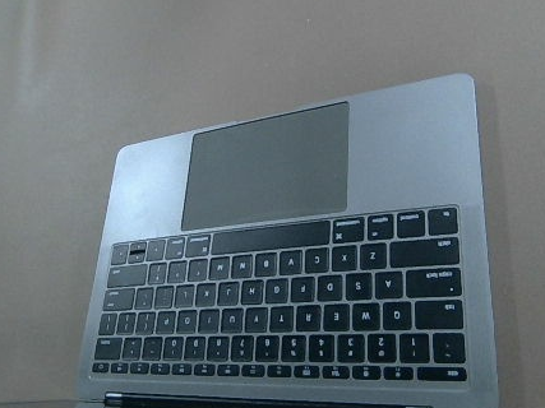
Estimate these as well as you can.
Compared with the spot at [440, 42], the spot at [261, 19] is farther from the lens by 94 mm.
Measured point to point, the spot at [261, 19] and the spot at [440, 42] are 165 mm apart.
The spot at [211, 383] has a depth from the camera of 393 mm.
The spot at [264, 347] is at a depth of 382 mm.
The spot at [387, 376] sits 339 mm from the camera.
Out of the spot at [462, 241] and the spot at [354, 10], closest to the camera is the spot at [462, 241].
